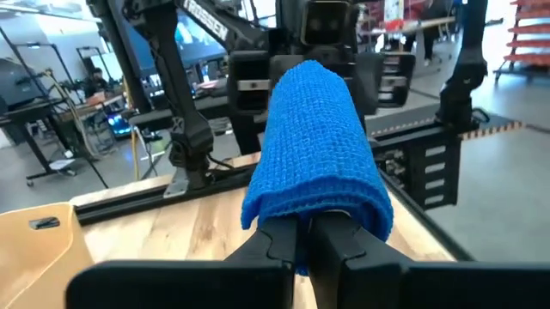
distance camera to point <516, 146>: 2167 millimetres.
distance camera to point <198, 192>: 621 millimetres.
distance camera to point <510, 38>: 3576 millimetres.
distance camera to point <202, 255>: 450 millimetres.
distance camera to point <333, 137>: 104 millimetres.
distance camera to point <15, 107>: 3115 millimetres.
point <200, 13> z distance from camera: 403 millimetres.
